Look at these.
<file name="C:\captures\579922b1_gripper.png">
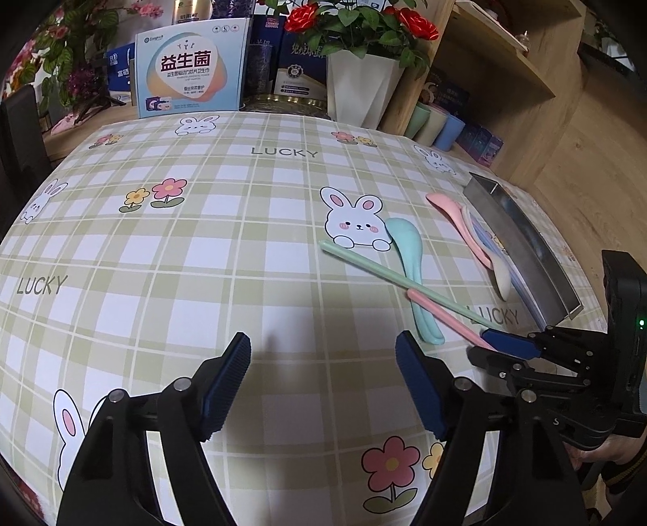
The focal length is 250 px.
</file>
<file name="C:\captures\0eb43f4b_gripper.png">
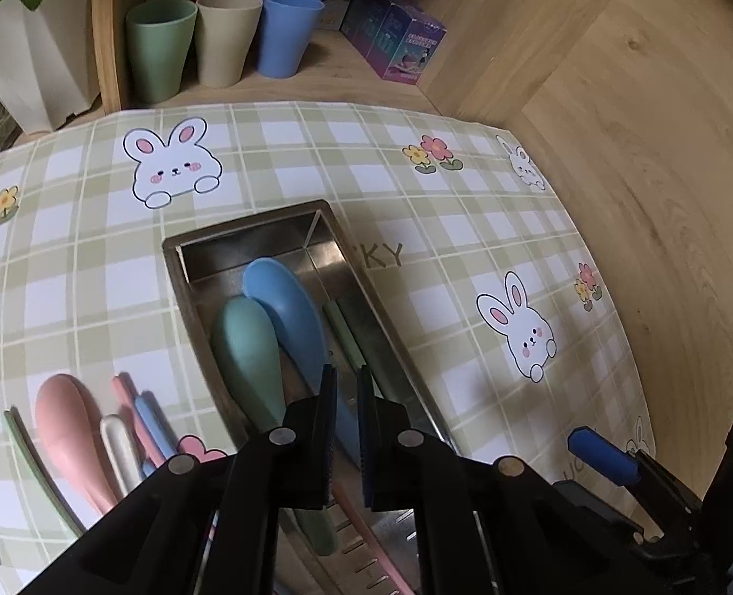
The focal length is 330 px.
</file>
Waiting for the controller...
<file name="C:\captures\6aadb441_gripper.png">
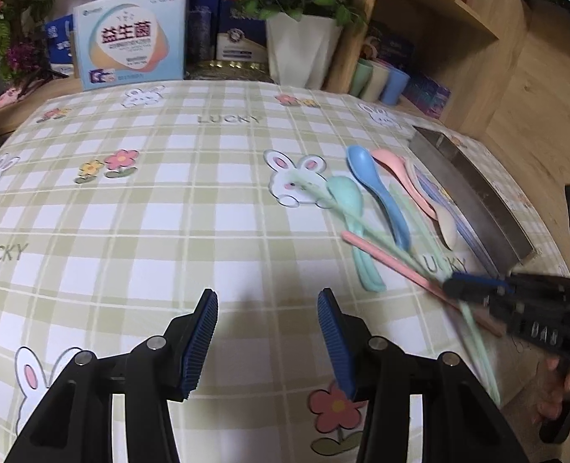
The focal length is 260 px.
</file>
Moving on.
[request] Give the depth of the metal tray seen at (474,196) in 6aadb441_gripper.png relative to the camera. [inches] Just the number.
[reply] 11.4
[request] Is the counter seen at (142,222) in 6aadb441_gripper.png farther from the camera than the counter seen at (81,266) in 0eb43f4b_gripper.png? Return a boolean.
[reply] True
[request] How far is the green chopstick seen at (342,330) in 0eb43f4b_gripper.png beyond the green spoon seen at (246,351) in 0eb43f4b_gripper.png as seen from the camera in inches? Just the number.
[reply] 1.7
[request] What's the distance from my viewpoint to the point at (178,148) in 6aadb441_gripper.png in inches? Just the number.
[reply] 10.8
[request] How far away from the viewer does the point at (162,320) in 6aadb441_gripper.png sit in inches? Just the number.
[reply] 6.1
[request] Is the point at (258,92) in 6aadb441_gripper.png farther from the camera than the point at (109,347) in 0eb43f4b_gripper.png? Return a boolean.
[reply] True
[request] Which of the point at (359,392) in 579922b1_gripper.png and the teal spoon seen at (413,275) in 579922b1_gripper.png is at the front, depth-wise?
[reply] point at (359,392) in 579922b1_gripper.png
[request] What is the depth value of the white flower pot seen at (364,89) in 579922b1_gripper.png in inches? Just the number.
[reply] 15.8
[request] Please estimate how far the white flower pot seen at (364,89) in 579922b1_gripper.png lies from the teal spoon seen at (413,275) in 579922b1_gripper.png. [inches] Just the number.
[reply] 16.2
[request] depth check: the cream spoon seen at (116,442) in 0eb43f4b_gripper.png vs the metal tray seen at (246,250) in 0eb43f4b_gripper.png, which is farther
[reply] metal tray
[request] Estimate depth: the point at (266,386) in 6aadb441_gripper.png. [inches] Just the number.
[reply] 5.7
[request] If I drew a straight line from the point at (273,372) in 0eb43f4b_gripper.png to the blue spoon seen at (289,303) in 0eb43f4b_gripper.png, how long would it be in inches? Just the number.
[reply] 1.5
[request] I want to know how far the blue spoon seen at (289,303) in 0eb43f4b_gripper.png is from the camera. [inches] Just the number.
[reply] 6.8
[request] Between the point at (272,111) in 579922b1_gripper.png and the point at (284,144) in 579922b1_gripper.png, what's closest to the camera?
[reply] point at (284,144) in 579922b1_gripper.png
